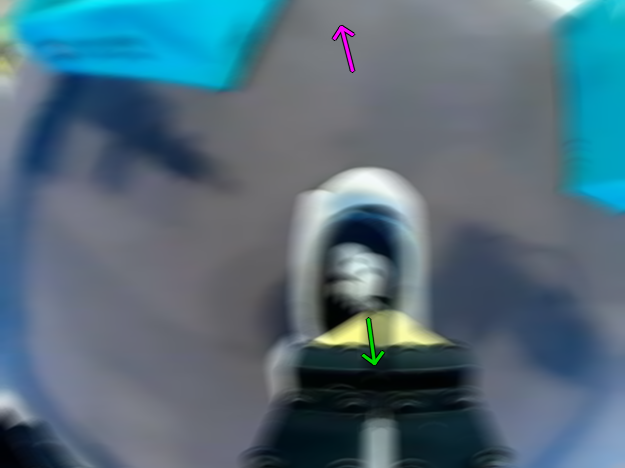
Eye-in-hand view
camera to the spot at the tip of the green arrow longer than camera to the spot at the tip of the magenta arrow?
no
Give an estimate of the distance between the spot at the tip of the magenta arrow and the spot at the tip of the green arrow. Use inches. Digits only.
13
